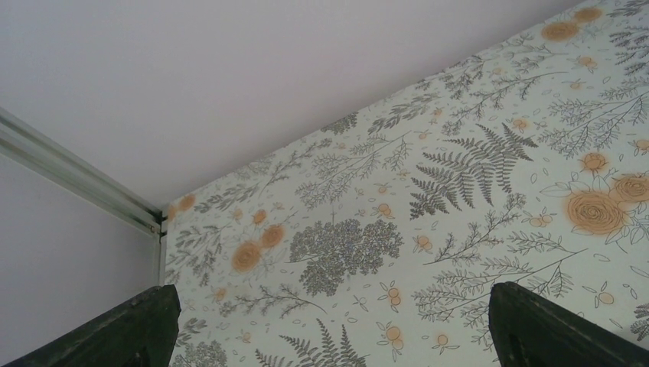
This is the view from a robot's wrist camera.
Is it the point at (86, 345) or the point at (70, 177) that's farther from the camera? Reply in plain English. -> Comparing the point at (86, 345) with the point at (70, 177), the object at greater depth is the point at (70, 177).
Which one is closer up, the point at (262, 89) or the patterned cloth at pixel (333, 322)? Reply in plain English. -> Of the patterned cloth at pixel (333, 322) and the point at (262, 89), the one nearer the lens is the patterned cloth at pixel (333, 322).
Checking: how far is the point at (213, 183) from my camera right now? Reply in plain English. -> The point at (213, 183) has a depth from the camera of 0.506 m.
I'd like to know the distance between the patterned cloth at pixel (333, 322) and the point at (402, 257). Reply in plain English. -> A string stretched from the patterned cloth at pixel (333, 322) to the point at (402, 257) would measure 0.095 m.
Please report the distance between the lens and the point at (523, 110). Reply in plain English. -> From where the picture was taken, the point at (523, 110) is about 0.382 m away.
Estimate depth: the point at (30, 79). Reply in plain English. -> The range from the camera to the point at (30, 79) is 0.350 m.
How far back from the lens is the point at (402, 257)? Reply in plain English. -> The depth of the point at (402, 257) is 0.338 m.
